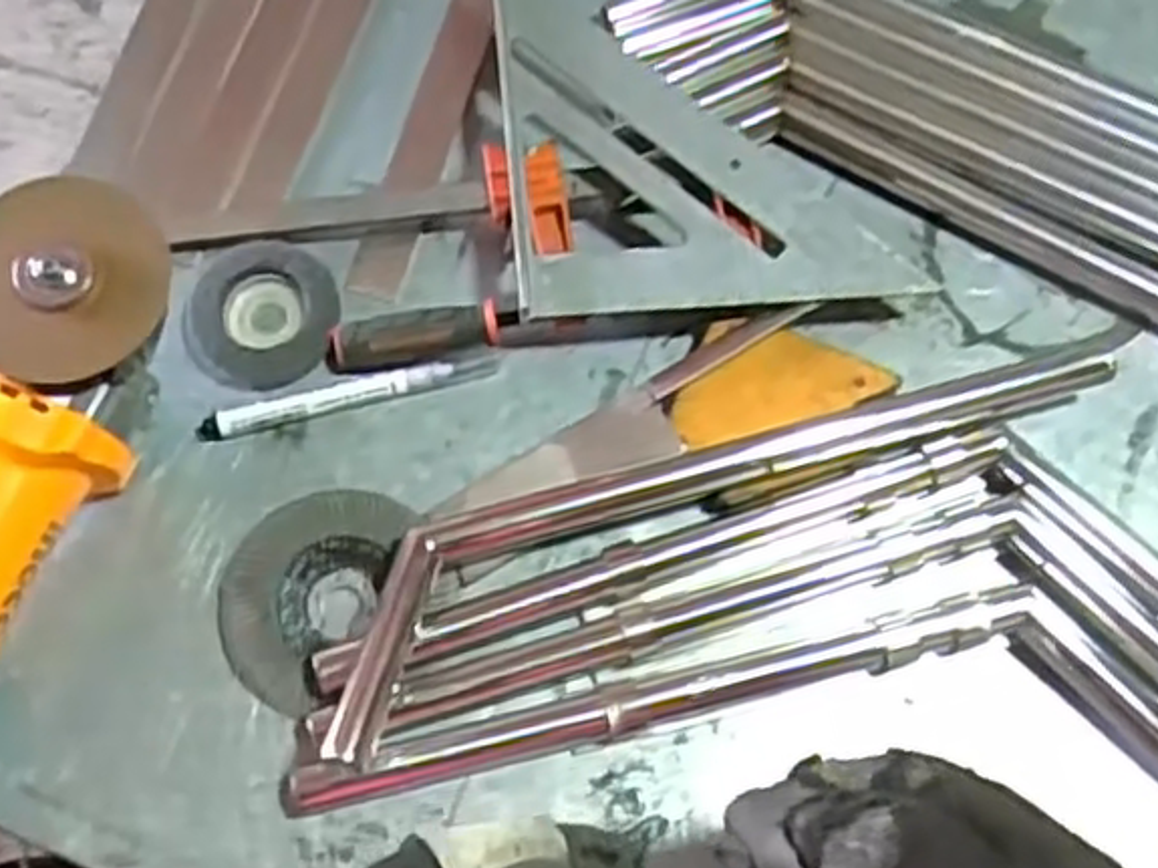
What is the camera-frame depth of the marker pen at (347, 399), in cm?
55.8
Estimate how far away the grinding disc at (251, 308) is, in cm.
57.2
